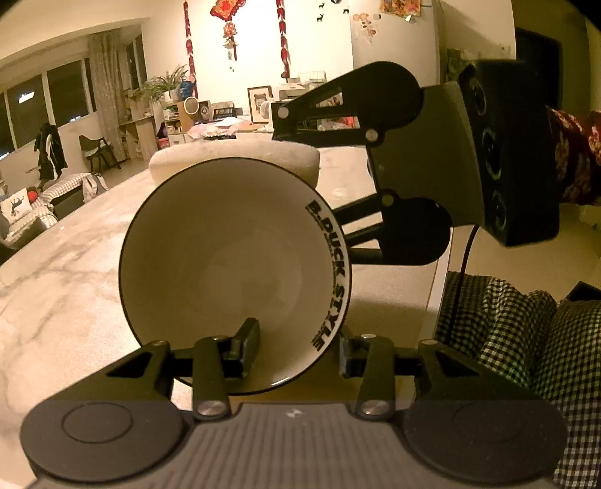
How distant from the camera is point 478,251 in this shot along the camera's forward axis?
150.7 centimetres

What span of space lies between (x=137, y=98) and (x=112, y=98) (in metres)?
0.564

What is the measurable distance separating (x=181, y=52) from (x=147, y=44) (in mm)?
889

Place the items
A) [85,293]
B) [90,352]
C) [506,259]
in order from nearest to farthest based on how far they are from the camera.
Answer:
[90,352] → [85,293] → [506,259]

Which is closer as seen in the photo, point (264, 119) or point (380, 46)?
point (380, 46)

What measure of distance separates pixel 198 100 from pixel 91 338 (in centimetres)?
372.2

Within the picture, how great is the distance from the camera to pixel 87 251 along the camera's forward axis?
1.396 feet

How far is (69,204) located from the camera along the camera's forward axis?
2277 millimetres

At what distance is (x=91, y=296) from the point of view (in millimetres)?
323

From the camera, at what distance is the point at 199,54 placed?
2648mm

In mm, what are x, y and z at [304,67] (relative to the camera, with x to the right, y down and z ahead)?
(96, -1985, 2322)

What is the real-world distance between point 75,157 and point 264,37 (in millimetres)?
3325

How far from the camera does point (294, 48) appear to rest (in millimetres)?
2241

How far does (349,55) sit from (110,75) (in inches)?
156.63

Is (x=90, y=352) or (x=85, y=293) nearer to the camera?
(x=90, y=352)

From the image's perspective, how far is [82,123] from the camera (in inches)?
121.36

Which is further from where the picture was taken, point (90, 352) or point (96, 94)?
point (96, 94)

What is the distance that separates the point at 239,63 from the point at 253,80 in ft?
0.979

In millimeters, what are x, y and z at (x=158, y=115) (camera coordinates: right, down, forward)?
(-1970, -2132, 3270)

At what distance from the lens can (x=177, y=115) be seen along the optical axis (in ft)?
9.922

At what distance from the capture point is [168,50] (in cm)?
275.1

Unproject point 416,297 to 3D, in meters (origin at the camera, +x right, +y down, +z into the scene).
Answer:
(0.137, 0.038, 0.296)

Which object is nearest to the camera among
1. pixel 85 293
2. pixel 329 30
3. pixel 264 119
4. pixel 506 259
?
pixel 85 293
